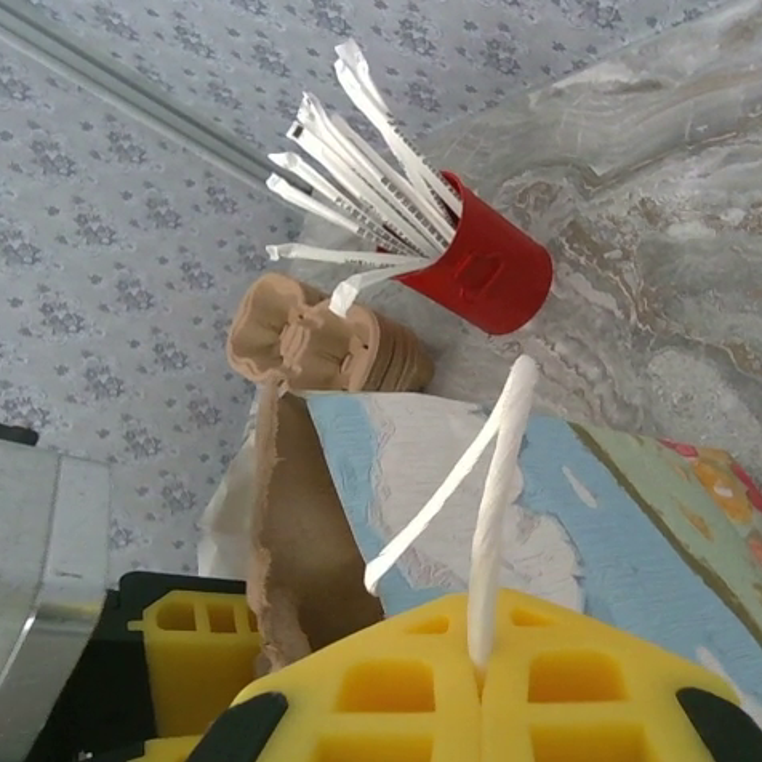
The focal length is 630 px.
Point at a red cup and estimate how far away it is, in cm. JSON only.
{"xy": [490, 279], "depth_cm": 48.6}
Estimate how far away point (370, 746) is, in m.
0.06
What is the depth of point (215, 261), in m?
0.86
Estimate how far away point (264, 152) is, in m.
0.88
